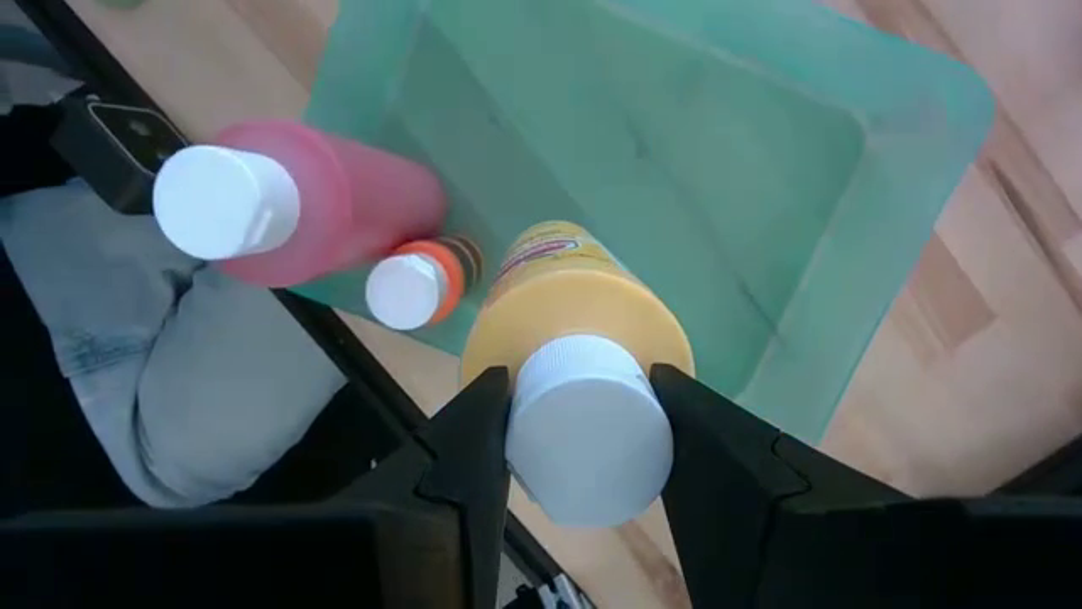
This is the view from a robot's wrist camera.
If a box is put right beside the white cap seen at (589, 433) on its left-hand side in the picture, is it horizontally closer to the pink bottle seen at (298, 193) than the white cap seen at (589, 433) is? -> Yes.
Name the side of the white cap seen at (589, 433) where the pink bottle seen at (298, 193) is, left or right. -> Left.
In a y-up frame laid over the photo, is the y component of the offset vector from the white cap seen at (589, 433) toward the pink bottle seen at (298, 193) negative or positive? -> Positive.
